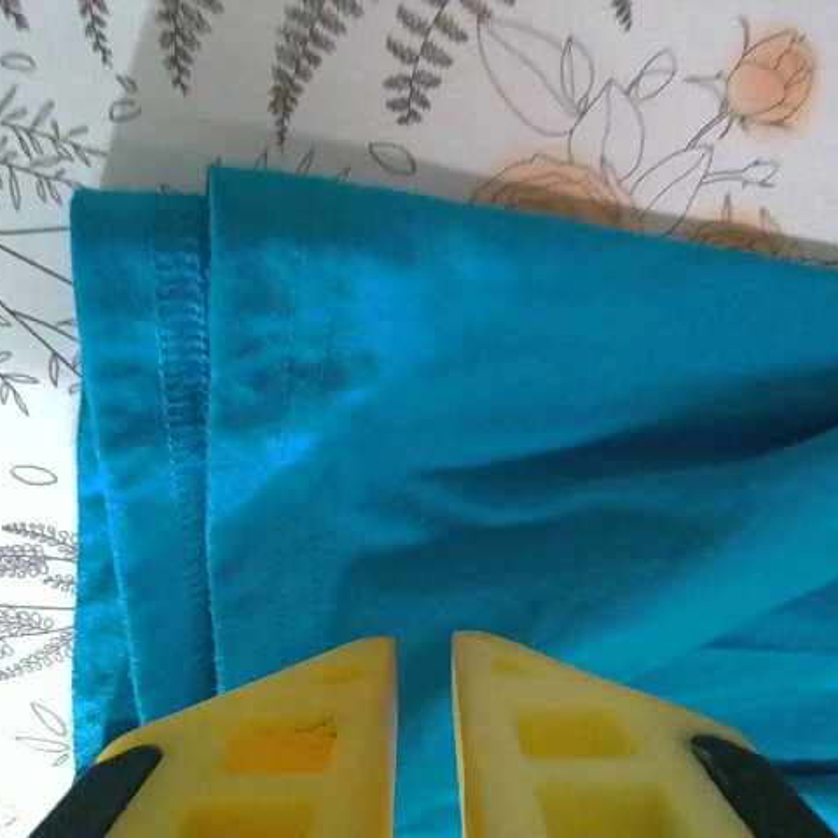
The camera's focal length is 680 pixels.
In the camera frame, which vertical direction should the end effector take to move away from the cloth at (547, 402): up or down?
down

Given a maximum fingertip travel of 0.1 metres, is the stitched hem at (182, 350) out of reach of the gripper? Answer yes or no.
No

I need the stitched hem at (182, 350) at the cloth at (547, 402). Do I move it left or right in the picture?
right

